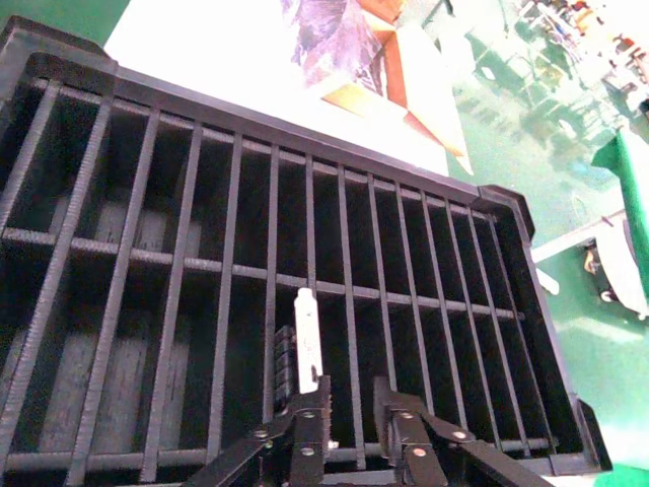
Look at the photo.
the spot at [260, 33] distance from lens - 0.668 m
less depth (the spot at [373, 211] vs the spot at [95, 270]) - the spot at [95, 270]
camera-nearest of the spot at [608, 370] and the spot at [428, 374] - the spot at [428, 374]
